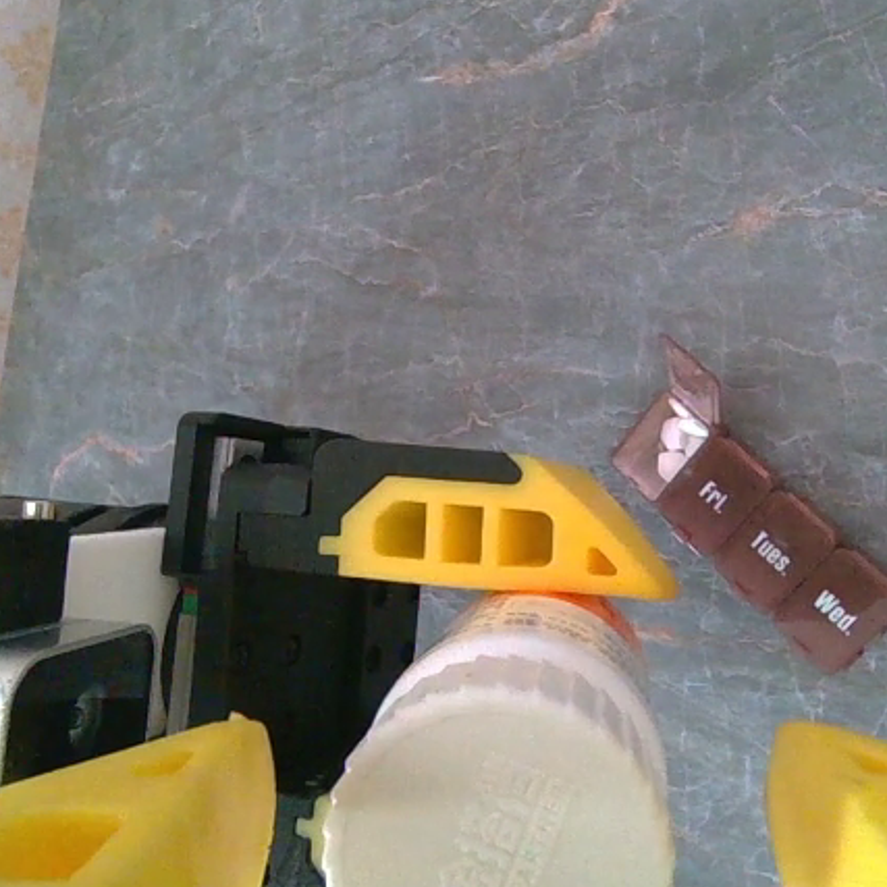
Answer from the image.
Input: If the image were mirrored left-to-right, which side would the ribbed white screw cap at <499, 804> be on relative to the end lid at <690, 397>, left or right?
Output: Right.
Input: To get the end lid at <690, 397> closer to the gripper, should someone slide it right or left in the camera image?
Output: Left.
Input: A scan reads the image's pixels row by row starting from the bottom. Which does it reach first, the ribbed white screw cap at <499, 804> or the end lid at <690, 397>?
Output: The ribbed white screw cap.
